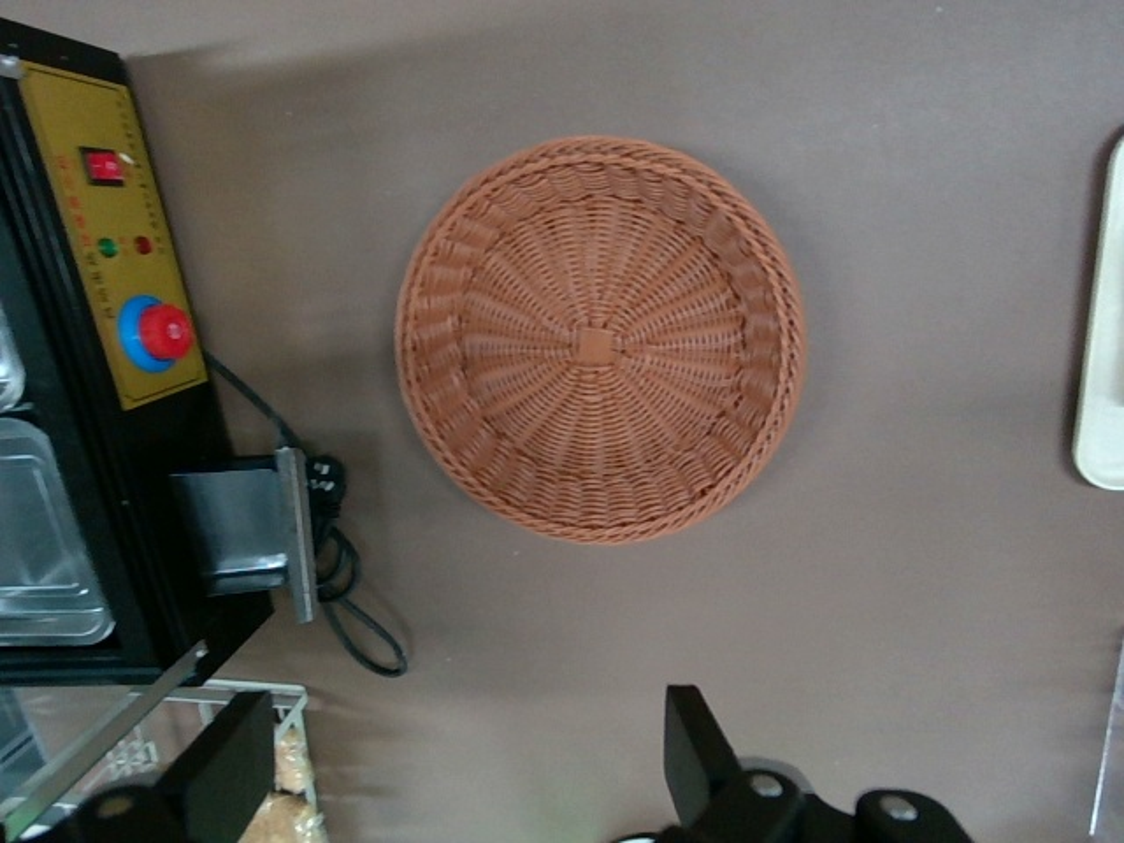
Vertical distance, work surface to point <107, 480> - 14.0 cm
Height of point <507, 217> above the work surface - 2.7 cm
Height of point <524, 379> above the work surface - 1.7 cm
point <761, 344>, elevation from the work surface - 3.5 cm
